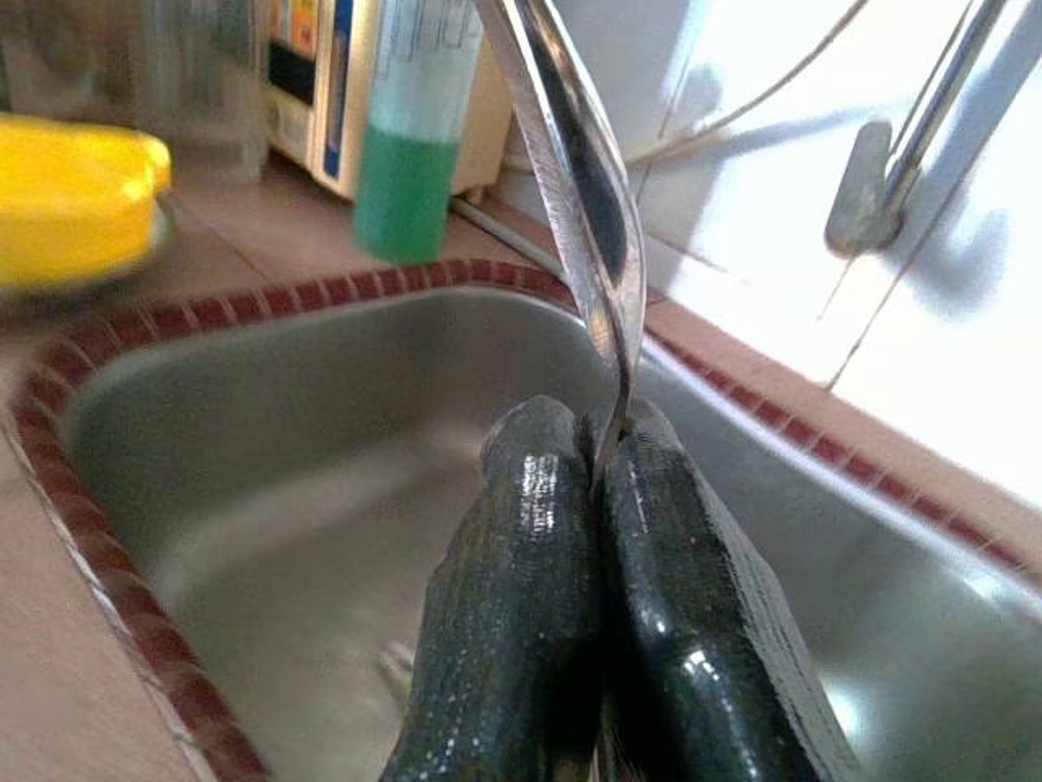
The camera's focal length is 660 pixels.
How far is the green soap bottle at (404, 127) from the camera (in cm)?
39.0
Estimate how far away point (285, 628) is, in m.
0.372
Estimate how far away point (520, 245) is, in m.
0.489
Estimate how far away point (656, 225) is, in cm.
48.8
